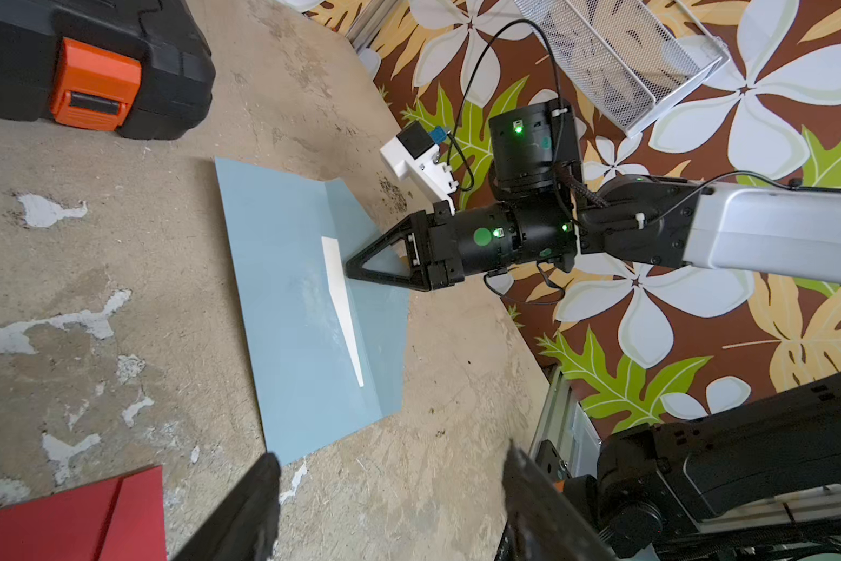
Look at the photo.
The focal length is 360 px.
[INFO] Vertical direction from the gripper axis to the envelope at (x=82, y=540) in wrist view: down
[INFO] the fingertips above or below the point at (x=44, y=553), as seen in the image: above
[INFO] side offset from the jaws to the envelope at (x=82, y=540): 14 centimetres left
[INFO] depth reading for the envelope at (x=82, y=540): 16 centimetres
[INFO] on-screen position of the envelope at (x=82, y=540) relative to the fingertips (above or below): below
